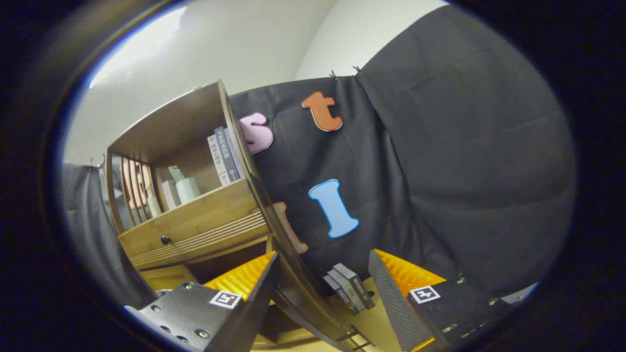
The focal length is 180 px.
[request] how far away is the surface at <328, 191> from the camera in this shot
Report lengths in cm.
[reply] Maybe 76cm.
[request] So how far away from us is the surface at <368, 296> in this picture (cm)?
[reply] Its depth is about 48cm.
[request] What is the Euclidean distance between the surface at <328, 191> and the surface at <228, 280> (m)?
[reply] About 0.69m apart.
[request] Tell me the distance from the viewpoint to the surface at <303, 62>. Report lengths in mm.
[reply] It's 2155mm away.
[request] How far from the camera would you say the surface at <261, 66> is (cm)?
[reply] It's 211cm away.
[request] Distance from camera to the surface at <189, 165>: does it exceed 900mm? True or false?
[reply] false
